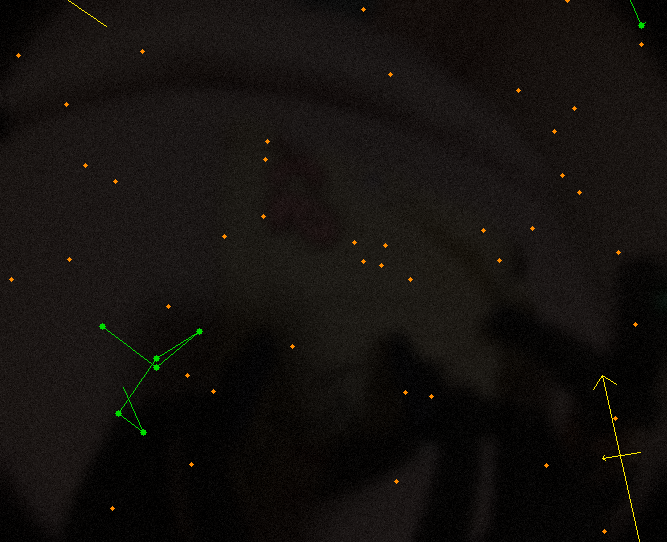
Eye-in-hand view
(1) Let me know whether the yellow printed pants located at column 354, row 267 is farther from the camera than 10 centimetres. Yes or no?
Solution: Yes
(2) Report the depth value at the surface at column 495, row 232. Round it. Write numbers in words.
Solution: Nineteen centimetres
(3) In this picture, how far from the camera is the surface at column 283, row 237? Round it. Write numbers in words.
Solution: Fourteen centimetres
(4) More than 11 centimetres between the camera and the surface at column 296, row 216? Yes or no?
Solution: Yes
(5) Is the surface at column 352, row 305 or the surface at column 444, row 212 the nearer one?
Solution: The surface at column 352, row 305
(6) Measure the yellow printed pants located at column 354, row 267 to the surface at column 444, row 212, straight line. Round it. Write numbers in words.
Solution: Nine centimetres
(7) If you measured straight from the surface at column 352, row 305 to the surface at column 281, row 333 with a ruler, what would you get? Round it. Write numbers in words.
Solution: Four centimetres
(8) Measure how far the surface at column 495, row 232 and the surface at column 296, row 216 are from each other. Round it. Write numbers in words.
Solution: Seventeen centimetres
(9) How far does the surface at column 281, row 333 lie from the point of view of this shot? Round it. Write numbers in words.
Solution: Twelve centimetres
